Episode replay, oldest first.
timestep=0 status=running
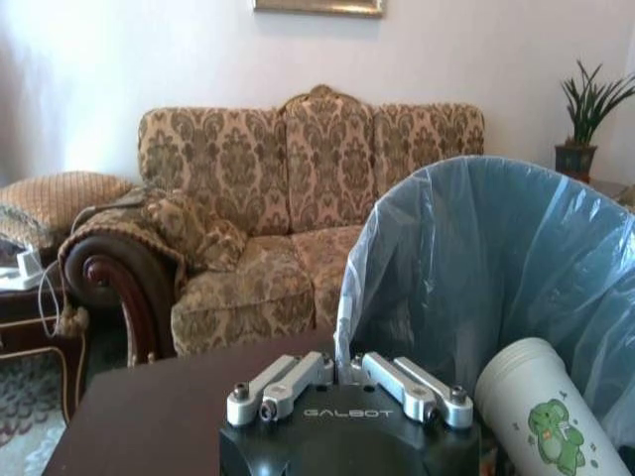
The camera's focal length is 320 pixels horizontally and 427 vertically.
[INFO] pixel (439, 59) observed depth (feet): 7
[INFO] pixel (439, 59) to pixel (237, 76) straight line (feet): 4
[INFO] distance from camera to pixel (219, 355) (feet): 3
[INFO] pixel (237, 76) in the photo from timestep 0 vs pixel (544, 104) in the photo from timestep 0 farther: pixel (544, 104) in the photo from timestep 0
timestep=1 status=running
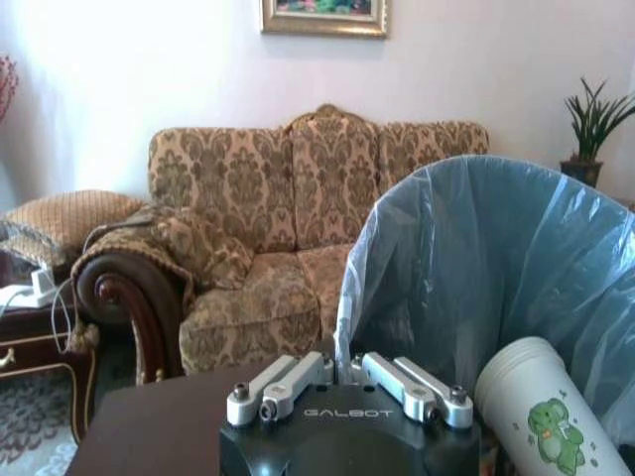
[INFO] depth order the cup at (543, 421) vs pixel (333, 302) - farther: pixel (333, 302)
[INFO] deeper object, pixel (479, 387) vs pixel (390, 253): pixel (479, 387)
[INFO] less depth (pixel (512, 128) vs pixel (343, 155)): pixel (343, 155)
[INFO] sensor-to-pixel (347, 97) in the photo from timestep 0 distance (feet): 7
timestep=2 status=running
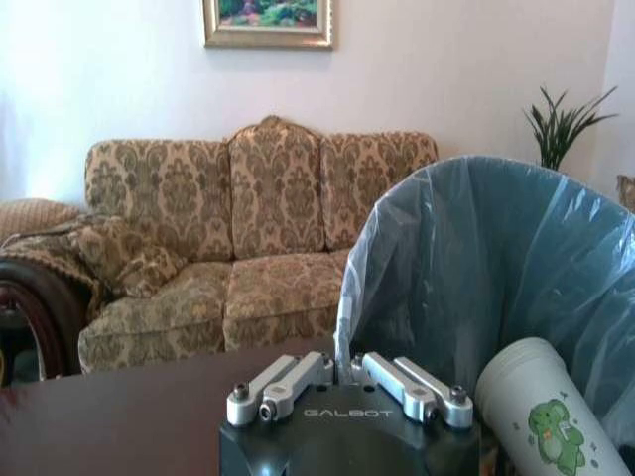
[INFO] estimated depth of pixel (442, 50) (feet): 7
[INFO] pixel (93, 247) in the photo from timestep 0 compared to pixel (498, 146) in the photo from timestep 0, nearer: pixel (93, 247) in the photo from timestep 0
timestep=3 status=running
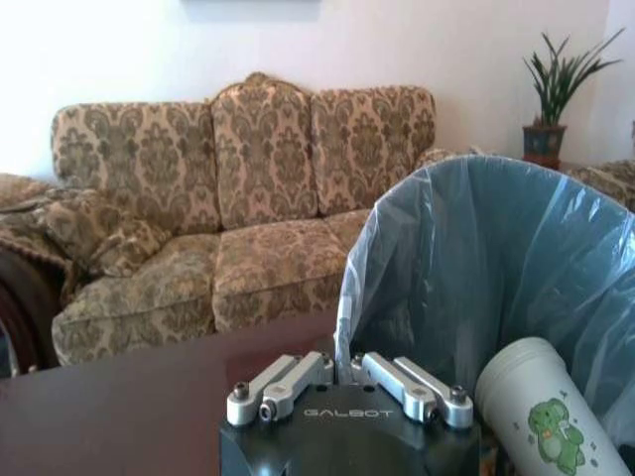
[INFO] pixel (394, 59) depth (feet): 7
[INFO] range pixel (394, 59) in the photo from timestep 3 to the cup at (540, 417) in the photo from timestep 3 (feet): 7
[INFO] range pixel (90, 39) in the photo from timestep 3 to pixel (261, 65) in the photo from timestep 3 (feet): 3
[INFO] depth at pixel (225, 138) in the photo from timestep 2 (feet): 7
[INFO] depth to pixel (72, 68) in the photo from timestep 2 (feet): 6
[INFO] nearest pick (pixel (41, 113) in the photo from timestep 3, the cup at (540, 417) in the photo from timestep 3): cup at (540, 417) in the photo from timestep 3
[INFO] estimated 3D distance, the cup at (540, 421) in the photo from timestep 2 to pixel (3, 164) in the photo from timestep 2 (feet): 9
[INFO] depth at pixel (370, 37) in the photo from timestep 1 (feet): 7
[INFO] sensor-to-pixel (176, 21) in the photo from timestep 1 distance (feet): 6
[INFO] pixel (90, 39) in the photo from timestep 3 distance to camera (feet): 6
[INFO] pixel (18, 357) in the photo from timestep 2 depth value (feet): 4
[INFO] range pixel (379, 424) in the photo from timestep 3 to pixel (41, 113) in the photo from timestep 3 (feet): 8
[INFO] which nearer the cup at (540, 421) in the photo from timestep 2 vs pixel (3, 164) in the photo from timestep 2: cup at (540, 421) in the photo from timestep 2
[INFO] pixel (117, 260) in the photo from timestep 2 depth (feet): 5
